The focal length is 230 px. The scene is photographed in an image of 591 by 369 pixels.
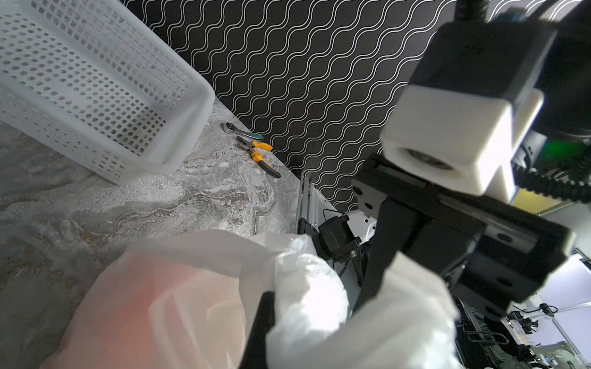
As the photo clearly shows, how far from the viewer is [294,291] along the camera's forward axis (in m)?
0.094

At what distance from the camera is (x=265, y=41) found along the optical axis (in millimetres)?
604

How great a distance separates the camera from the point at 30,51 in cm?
30.8

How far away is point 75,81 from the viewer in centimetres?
34.2

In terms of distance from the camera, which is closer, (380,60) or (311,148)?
(380,60)

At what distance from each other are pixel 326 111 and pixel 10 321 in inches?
26.67

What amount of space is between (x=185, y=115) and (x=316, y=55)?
376mm

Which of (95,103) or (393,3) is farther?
(393,3)

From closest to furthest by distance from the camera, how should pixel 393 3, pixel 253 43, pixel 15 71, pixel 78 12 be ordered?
pixel 15 71 → pixel 78 12 → pixel 393 3 → pixel 253 43

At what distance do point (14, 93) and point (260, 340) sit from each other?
0.305 metres

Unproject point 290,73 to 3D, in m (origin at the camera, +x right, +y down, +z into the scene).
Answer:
(-0.017, -0.292, 0.639)

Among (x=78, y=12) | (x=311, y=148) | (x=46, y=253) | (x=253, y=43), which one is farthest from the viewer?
(x=311, y=148)

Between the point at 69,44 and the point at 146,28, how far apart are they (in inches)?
5.21

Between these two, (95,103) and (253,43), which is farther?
(253,43)

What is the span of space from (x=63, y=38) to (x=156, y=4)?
0.320 metres

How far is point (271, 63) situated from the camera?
631 millimetres

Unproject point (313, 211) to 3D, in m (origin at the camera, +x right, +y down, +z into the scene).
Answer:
(0.052, 0.077, 0.746)

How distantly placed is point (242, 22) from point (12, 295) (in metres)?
0.641

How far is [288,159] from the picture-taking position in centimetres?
78.9

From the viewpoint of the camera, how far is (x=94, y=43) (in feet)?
1.221

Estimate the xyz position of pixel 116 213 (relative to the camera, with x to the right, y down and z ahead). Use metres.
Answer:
(-0.246, 0.038, 0.304)

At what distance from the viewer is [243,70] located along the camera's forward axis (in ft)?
2.136

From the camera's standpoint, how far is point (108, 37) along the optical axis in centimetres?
37.2
